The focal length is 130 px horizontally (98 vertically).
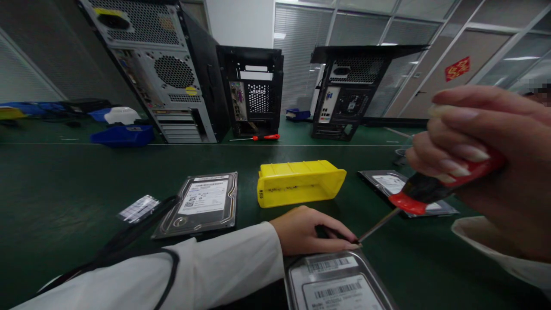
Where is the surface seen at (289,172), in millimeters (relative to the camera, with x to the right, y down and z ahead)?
(18, 41, 224)

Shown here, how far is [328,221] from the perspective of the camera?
17.1 cm

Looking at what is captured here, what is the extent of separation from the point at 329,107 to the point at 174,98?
0.50 meters

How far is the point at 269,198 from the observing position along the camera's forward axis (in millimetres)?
258

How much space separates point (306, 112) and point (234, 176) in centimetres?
74.7

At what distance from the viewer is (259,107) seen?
1.572 feet

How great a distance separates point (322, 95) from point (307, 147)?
25.4cm

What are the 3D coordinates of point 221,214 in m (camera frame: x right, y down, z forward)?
(-0.087, 0.123, 0.204)

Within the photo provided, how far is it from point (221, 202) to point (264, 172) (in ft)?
0.32

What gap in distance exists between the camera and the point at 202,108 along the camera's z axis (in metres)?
0.41

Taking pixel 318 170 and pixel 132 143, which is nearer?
pixel 318 170

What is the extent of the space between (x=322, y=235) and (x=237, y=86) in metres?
0.54

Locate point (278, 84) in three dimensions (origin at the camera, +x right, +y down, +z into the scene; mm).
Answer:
(0, -298, 430)

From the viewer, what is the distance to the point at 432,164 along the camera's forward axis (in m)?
0.09

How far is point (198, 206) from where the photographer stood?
217mm

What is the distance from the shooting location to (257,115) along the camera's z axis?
0.51m

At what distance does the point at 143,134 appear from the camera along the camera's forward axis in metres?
0.45

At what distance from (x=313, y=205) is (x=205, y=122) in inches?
17.60

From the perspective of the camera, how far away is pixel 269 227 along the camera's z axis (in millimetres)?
167
